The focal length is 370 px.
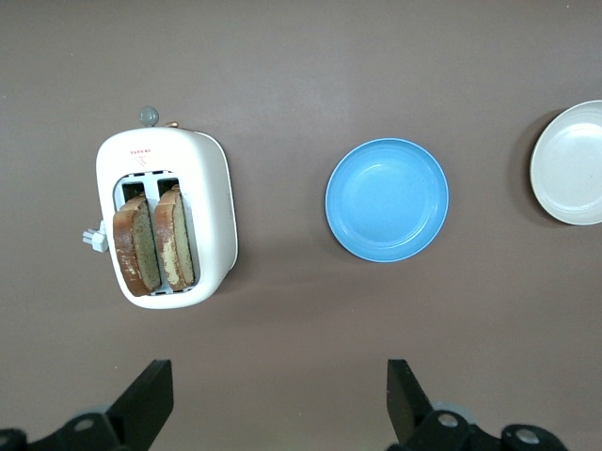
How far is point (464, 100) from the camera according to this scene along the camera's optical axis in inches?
22.78

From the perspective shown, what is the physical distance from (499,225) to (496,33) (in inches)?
12.02

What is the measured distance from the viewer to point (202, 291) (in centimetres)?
45.1

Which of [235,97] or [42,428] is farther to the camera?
[42,428]

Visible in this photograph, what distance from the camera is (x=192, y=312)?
62.3 centimetres

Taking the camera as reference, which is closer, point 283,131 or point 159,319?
point 283,131

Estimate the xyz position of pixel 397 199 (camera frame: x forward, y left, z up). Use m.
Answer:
(0.597, -0.153, 0.049)

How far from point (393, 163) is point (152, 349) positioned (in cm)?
51.9

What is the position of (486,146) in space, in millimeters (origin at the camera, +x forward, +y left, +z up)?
(593, -299, 137)

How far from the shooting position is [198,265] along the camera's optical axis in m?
0.451

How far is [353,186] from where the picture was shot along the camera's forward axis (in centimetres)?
59.0

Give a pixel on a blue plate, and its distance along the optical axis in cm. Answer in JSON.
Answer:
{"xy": [387, 199], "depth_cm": 59.7}

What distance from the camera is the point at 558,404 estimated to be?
68.4 centimetres

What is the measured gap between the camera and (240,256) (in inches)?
23.99

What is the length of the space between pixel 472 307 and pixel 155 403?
0.624 meters

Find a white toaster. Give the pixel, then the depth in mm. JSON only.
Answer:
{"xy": [212, 188], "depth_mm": 452}

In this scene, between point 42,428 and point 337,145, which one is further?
point 42,428

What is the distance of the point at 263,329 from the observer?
63.4cm

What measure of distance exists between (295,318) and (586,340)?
0.536 m
